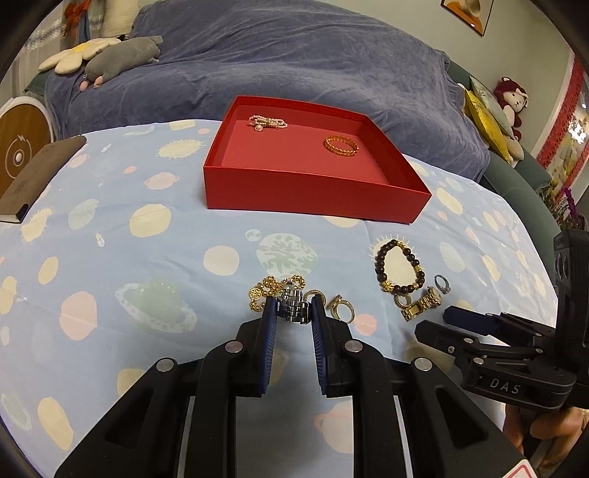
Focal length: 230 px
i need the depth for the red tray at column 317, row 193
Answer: 21.3 cm
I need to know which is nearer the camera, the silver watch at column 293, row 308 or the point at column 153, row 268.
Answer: The silver watch at column 293, row 308
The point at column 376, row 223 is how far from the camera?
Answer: 25.1 cm
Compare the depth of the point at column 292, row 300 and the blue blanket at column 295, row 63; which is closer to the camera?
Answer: The point at column 292, row 300
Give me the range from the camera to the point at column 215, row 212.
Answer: 21.2 cm
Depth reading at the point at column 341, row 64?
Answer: 84.9 cm
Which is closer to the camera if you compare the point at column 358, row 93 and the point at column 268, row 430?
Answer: The point at column 268, row 430
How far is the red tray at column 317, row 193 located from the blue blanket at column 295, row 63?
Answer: 100.5 cm
